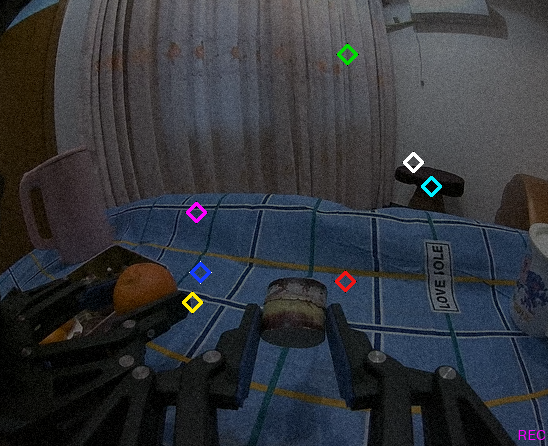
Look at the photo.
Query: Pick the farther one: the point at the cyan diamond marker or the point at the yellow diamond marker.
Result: The point at the cyan diamond marker
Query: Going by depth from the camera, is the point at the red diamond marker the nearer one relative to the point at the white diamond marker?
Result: Yep
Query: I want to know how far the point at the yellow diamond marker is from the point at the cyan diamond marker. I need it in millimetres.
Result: 1855mm
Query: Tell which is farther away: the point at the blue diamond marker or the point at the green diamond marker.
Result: The point at the green diamond marker
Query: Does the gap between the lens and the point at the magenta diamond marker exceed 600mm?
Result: Nope
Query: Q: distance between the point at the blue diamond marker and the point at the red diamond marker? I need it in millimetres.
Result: 182mm
